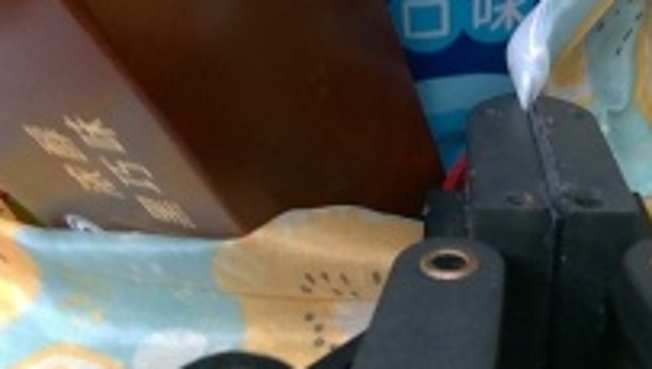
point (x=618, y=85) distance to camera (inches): 4.1
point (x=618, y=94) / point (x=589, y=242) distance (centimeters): 4.1
